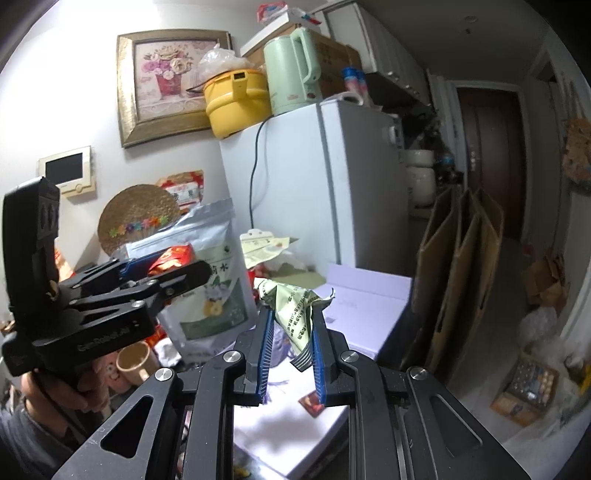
is the spot at pixel (x=412, y=249) nearer to camera compared to the spot at pixel (x=407, y=213)
Answer:
nope
what's the real distance the spot at pixel (x=249, y=215) to the spot at pixel (x=407, y=213)
Answer:
About 63.4 cm, straight-line.
What is the direct line distance between the spot at pixel (x=100, y=220) and the spot at pixel (x=204, y=208)?
Answer:
Roughly 37.1 cm.
The spot at pixel (x=349, y=267) is less than 83 cm from camera, true?
Answer:
yep
Measure how far the spot at pixel (x=349, y=267) and the spot at pixel (x=261, y=359) are from each other.
Answer:
Around 49.5 cm, point to point.
The spot at pixel (x=100, y=220) is further than the spot at pixel (x=204, y=208) by how much?
Answer:
Close to 9.6 cm.
From the camera, how far is the spot at pixel (x=261, y=359)?
Answer:
Close to 8.1 cm.
